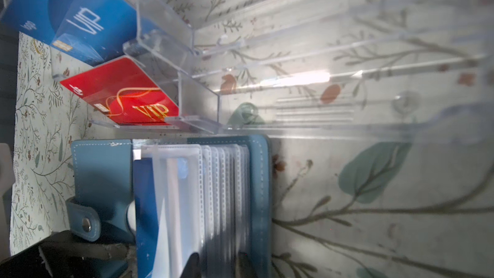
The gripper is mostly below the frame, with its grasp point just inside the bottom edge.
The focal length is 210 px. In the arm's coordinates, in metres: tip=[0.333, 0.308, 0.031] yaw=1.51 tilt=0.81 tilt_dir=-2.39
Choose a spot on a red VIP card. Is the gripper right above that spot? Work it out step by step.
Red VIP card: at (114, 87)
Going straight down, the gripper lands at: (217, 265)
Gap right in the picture ≈ -0.060 m
Gap up in the picture ≈ 0.084 m
Picture right, in the arm's axes = (cos(yaw), sin(yaw)) = (cos(1.51), sin(1.51)) = (0.061, 0.998)
Picture up, in the arm's axes = (-sin(yaw), cos(yaw)) = (-0.998, 0.061)
Move = gap right × picture right + gap up × picture up = -0.060 × (0.061, 0.998) + 0.084 × (-0.998, 0.061) = (-0.087, -0.055) m
Target = tip + move = (0.333, 0.308) + (-0.087, -0.055) = (0.246, 0.253) m
Distance to move = √((-0.087)² + (-0.055)²) = 0.103 m
Lined up (within 0.02 m)? 0.103 ≥ 0.02, so no
